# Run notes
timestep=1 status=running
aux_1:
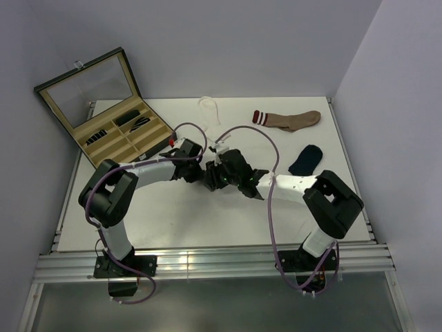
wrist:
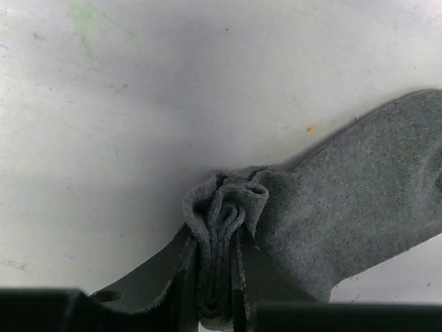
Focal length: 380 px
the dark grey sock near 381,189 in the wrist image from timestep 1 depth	7.1 inches
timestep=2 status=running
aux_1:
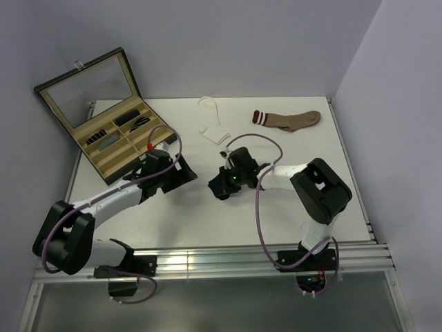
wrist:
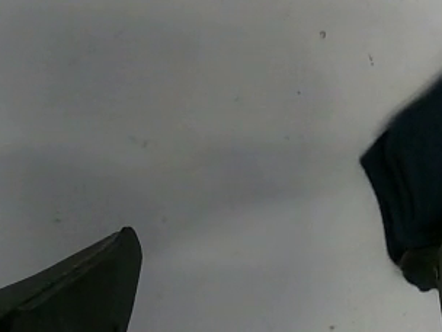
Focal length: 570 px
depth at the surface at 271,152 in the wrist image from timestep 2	8.3 inches
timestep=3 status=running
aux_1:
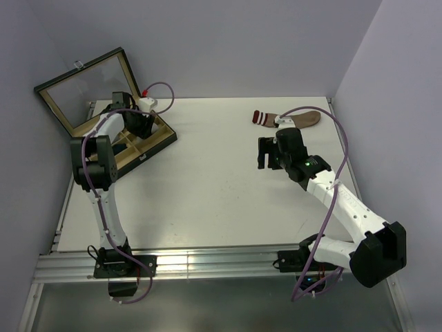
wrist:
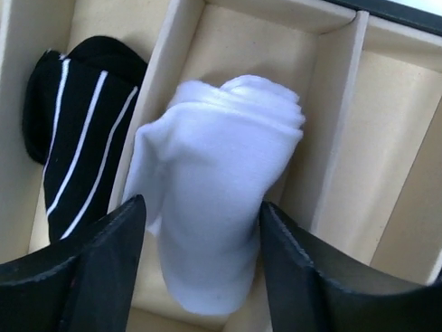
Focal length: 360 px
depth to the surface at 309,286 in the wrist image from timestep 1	7.2 inches
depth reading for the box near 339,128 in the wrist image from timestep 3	4.5 inches
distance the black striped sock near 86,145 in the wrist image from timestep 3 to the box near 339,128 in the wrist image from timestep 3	3.7 inches
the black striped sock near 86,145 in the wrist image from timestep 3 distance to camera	5.4 inches
